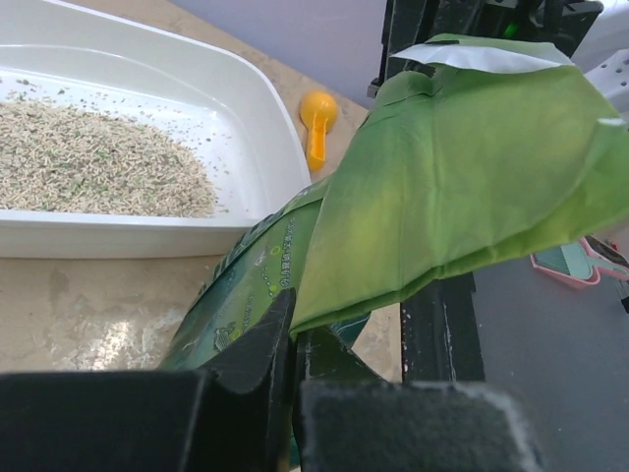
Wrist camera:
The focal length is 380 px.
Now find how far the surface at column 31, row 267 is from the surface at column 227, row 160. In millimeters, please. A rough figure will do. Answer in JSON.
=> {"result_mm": 236}
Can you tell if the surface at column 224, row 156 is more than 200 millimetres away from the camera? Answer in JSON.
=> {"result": true}
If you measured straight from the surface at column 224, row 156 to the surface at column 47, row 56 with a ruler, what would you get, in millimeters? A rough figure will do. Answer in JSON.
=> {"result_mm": 206}
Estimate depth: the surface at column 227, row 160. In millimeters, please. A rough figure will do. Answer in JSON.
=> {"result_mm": 467}
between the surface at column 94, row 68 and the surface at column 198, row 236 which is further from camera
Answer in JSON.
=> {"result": "surface at column 94, row 68"}
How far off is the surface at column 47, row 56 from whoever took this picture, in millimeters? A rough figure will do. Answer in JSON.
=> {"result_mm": 400}
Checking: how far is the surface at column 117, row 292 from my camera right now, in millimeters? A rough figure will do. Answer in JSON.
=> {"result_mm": 318}
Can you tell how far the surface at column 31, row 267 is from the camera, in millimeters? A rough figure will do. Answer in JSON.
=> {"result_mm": 298}
